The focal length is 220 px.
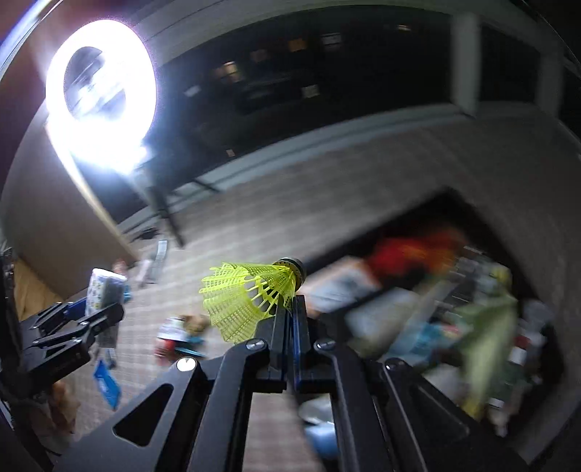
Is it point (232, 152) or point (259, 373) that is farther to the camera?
point (232, 152)

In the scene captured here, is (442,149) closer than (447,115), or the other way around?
(442,149)

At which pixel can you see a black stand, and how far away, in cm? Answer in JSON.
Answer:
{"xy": [158, 201], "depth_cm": 35.8}

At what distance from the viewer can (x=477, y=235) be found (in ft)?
0.754

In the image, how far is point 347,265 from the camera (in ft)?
0.795

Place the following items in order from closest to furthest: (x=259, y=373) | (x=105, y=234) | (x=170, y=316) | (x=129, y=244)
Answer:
(x=259, y=373), (x=170, y=316), (x=105, y=234), (x=129, y=244)

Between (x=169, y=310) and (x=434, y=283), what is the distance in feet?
1.301

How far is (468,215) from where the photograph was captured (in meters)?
0.236

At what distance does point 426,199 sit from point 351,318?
0.192m

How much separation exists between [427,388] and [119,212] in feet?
2.303

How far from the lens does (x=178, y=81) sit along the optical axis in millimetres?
307

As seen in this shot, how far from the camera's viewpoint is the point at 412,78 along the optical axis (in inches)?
14.43

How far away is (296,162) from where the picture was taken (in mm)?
448

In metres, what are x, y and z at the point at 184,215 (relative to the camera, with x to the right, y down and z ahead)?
(-0.237, -0.063, 0.468)

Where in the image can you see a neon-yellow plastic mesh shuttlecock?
[251,294]

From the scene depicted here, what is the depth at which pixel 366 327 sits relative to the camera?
18.9 cm

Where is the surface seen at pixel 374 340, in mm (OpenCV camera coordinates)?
(77, 88, 179)

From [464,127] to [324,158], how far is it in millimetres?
396

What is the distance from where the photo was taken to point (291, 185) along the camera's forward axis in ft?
1.357
